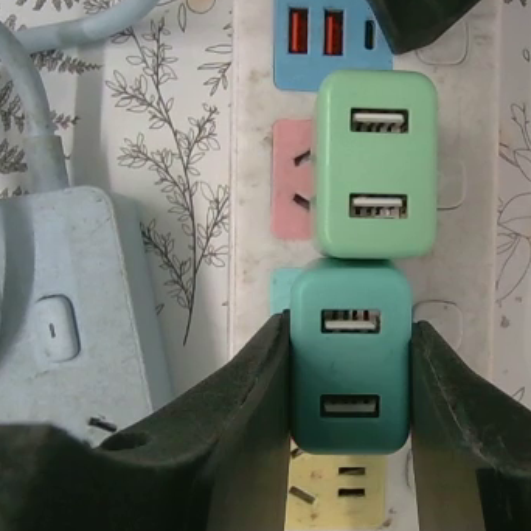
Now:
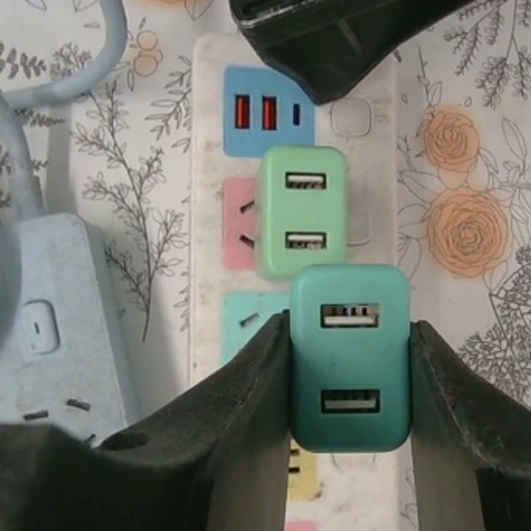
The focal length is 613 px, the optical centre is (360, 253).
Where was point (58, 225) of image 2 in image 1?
[79, 202]
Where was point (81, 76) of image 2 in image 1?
[118, 10]
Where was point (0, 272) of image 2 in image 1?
[9, 258]
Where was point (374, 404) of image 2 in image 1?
moved
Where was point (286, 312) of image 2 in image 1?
on the gripper
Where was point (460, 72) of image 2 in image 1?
out of view
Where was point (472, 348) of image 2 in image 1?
out of view
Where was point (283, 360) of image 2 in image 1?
on the gripper
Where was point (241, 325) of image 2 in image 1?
hidden
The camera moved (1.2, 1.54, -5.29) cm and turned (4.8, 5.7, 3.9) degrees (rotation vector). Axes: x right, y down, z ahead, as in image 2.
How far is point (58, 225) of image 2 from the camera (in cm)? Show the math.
In image 1: (79, 202)
Lens distortion: small
With the camera's turn undone = (79, 202) rotated by (-4.8, -5.7, -3.9) degrees = (1, 274)
Disparity in x = 1 - 58 = -57 px
Pixels from centre = 1 - 360 = -359 px
Depth = (focal length * move right - pixels from centre * move ahead) / disparity = (613 * 1.2 - (-359) * (-5.29)) / (-57) = (735.6 - 1899.11) / (-57) = -1163.51 / (-57) = 20.4 cm
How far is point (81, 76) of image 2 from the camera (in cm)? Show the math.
In image 1: (118, 10)
Lens distortion: small
With the camera's turn undone = (118, 10) rotated by (-4.8, -5.7, -3.9) degrees = (38, 77)
Disparity in x = 38 - 81 = -43 px
Pixels from centre = 38 - 360 = -322 px
Depth = (focal length * move right - pixels from centre * move ahead) / disparity = (613 * 1.2 - (-322) * (-5.29)) / (-43) = (735.6 - 1703.38) / (-43) = -967.78 / (-43) = 22.5 cm
